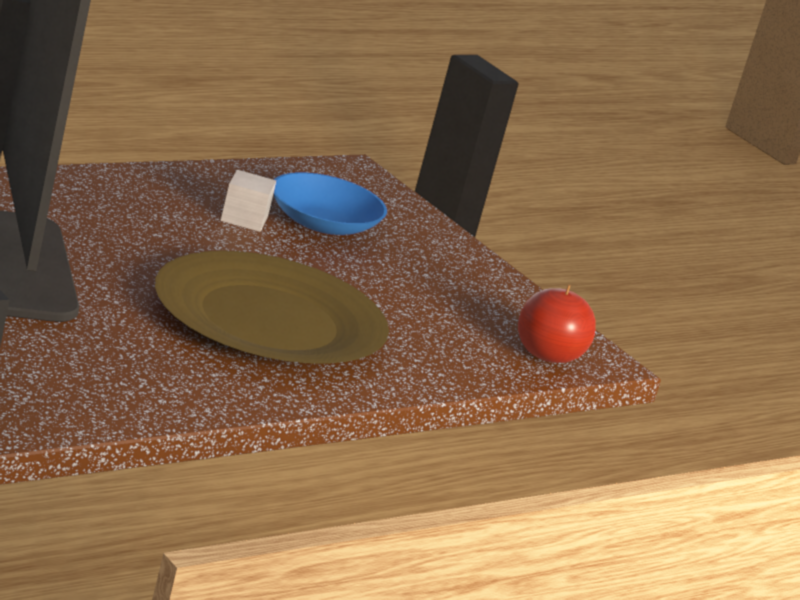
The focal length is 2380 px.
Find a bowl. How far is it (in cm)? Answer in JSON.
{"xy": [328, 203], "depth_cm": 264.8}
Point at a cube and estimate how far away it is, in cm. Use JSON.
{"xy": [248, 200], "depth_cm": 253.5}
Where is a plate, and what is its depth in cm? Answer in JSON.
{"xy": [271, 307], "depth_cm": 237.4}
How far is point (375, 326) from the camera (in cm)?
236.7
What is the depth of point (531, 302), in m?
2.41
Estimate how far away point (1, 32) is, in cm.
218.1
